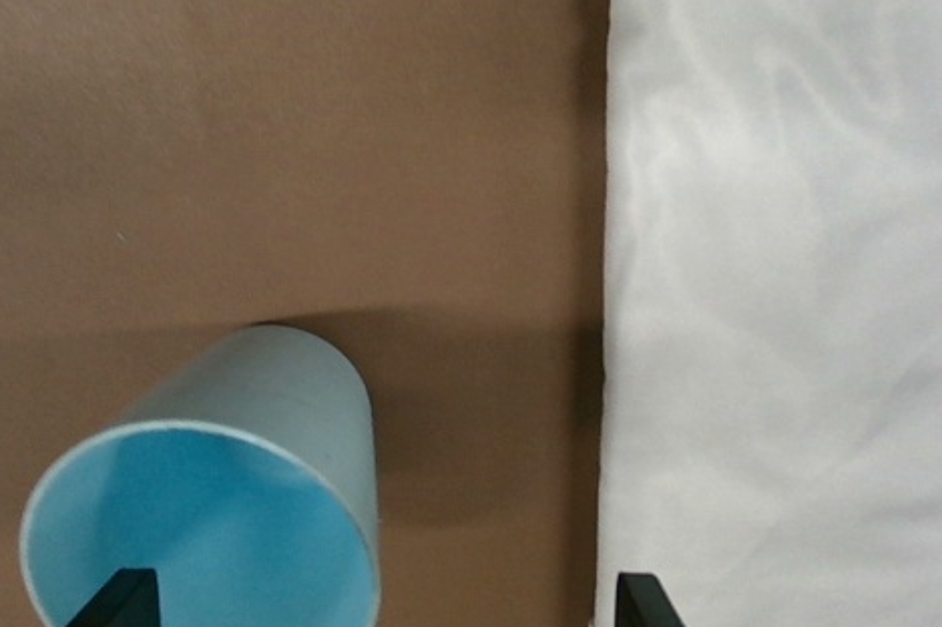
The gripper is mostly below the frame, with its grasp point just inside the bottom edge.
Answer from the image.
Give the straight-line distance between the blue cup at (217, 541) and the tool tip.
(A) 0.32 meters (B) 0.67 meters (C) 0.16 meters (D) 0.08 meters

D

